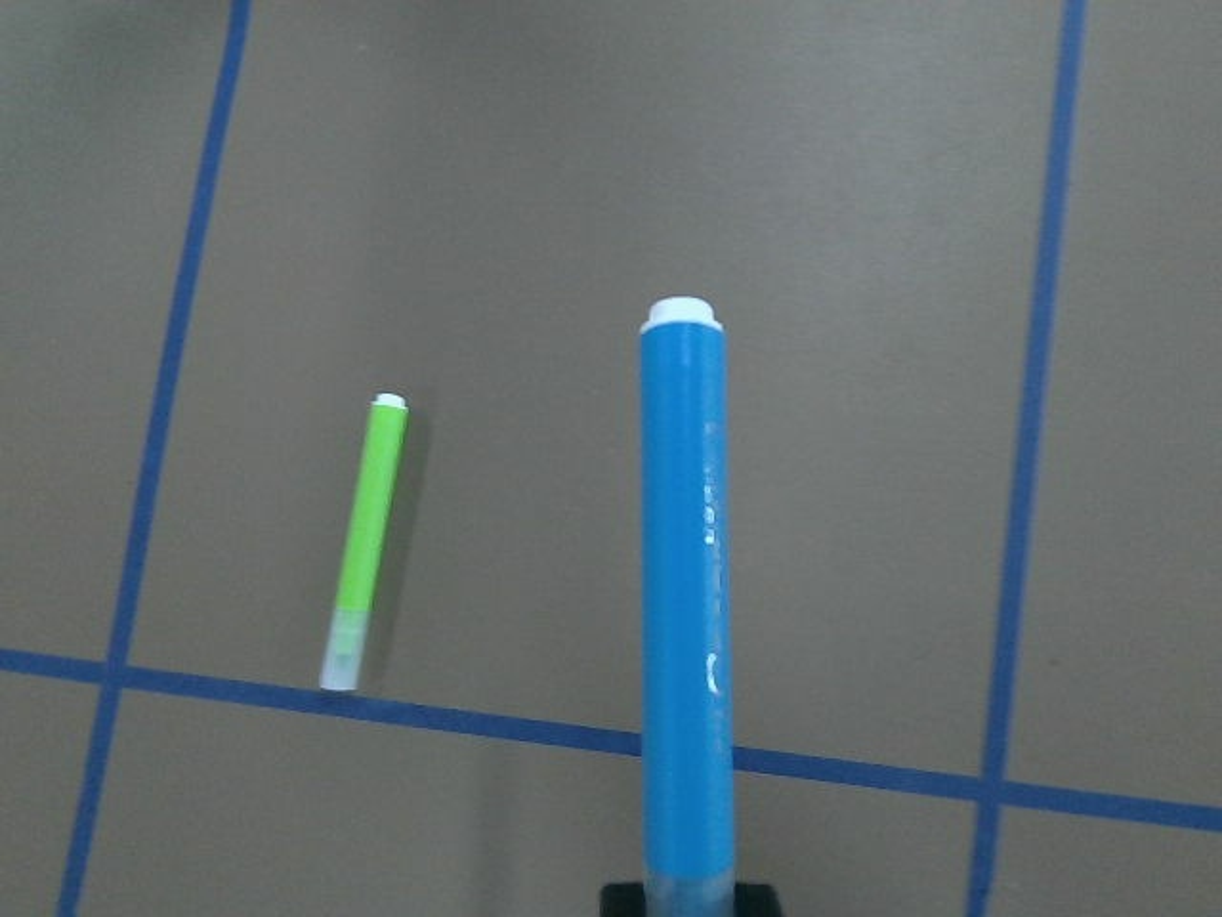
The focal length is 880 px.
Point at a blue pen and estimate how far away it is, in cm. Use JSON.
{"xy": [690, 744], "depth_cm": 14.5}
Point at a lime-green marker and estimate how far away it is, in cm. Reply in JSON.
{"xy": [388, 411], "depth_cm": 39.8}
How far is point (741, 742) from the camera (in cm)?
38.1
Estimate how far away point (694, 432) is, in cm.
15.0
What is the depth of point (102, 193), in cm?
43.7
